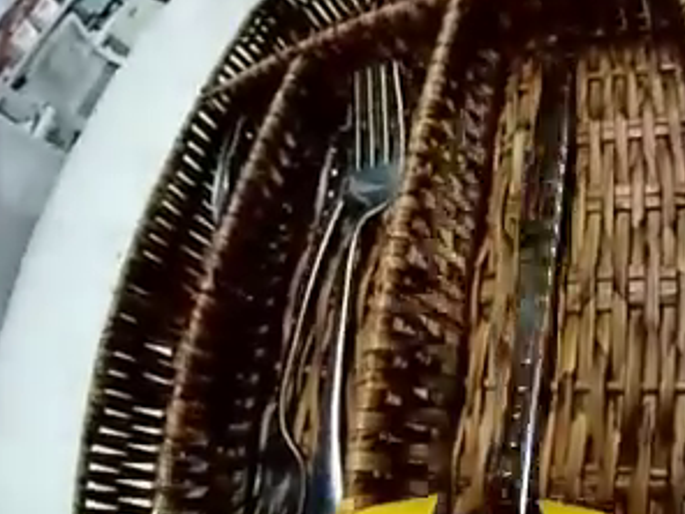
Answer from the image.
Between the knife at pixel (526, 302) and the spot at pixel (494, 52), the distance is 105 mm.
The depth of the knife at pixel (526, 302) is 142 mm.
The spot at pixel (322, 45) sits 217 mm from the camera.
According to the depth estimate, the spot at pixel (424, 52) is 196 mm from the camera.
